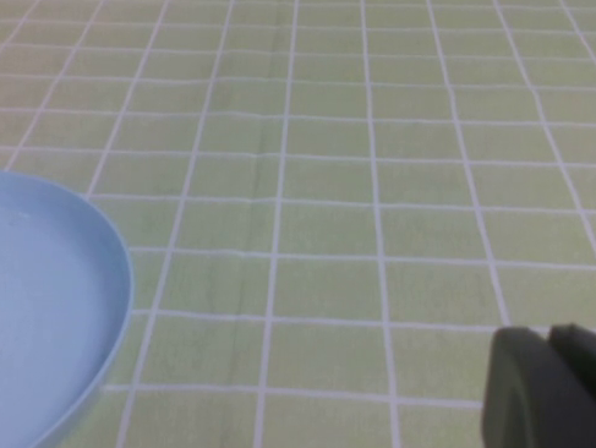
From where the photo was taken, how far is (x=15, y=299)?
31.4 cm

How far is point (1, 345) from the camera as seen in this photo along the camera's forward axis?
295mm

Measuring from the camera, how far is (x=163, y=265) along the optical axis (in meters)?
0.339

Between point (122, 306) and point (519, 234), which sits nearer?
point (122, 306)

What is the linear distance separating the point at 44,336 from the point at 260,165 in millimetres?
156

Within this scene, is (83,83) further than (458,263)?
Yes

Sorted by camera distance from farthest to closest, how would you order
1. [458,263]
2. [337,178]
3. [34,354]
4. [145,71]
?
[145,71], [337,178], [458,263], [34,354]

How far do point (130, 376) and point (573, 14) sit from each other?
1.489 ft

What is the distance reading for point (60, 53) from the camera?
1.666ft

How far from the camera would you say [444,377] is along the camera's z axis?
0.292 meters

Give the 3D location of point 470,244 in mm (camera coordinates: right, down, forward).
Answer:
(82, 10, 358)

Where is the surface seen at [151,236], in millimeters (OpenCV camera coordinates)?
(-71, 6, 355)

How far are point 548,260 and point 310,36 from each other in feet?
0.869

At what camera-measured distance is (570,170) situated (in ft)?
1.344

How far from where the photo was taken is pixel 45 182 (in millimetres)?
351

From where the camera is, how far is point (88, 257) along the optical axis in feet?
1.083

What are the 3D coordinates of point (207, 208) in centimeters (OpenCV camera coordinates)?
(-4.6, -0.8, 37.4)

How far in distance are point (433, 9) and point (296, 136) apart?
21.6 centimetres

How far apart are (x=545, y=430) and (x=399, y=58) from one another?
452 mm

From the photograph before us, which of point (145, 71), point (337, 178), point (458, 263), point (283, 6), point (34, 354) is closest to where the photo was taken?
point (34, 354)

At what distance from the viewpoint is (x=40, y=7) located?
0.567m

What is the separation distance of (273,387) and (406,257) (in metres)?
0.100

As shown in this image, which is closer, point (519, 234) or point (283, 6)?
point (519, 234)
